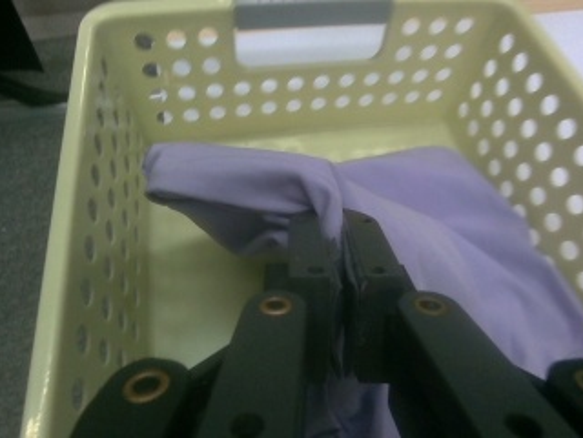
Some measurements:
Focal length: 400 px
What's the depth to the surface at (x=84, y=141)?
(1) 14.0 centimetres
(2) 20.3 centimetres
(1) 14.0 centimetres

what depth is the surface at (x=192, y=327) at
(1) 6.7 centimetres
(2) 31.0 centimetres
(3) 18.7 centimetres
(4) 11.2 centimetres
(3) 18.7 centimetres

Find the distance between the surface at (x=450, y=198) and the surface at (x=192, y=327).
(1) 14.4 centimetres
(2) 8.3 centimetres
(1) 14.4 centimetres

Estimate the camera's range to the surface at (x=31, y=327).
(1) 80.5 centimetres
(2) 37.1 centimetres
(1) 80.5 centimetres

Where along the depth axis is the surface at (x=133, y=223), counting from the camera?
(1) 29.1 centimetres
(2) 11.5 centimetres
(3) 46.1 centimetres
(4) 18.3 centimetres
(4) 18.3 centimetres

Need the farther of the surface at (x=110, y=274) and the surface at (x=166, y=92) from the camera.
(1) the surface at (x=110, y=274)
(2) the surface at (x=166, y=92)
(2) the surface at (x=166, y=92)

